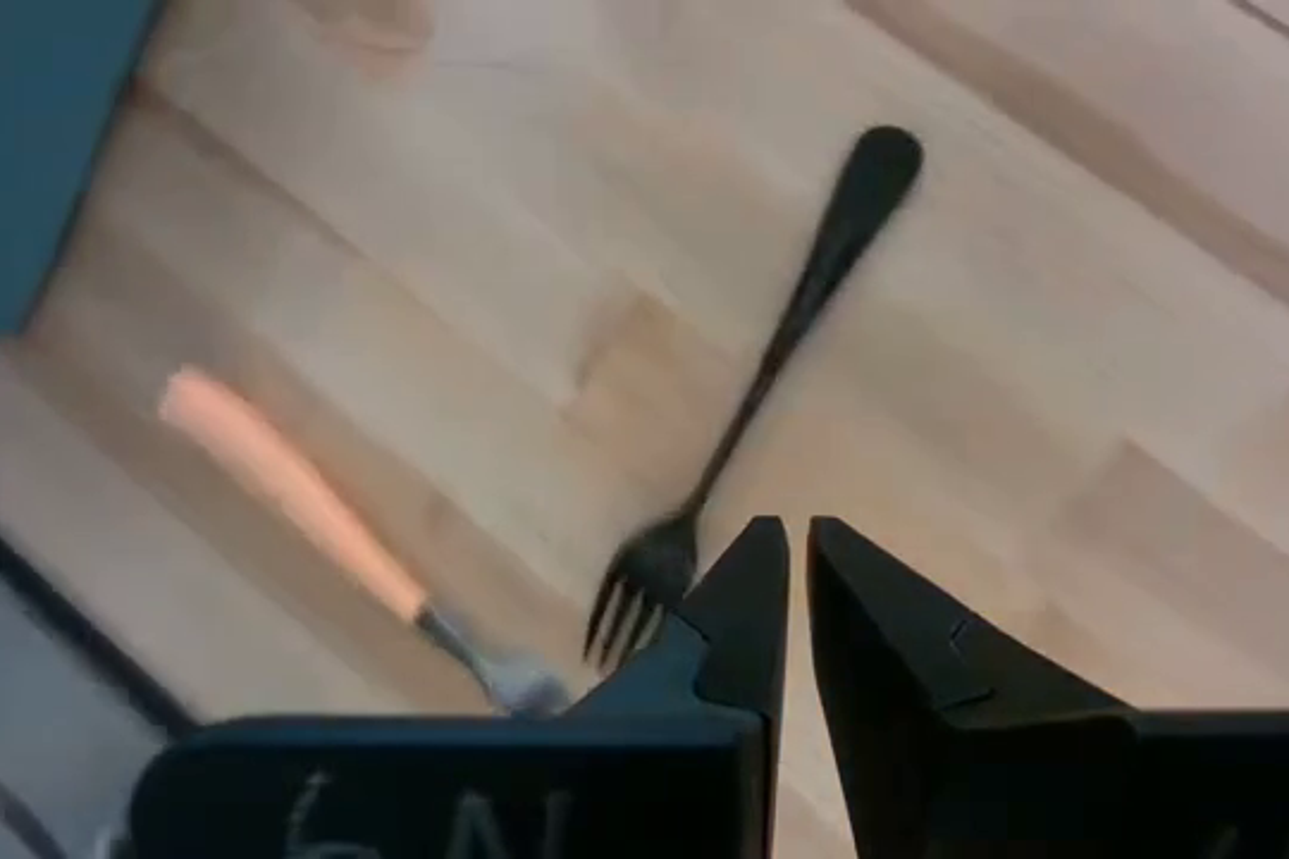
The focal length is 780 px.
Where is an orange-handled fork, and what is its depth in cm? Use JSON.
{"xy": [201, 406], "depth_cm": 26.0}
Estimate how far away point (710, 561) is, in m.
0.221
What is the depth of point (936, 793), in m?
0.062
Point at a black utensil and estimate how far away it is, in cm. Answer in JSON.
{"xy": [652, 571], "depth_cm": 22.5}
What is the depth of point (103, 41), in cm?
23.0
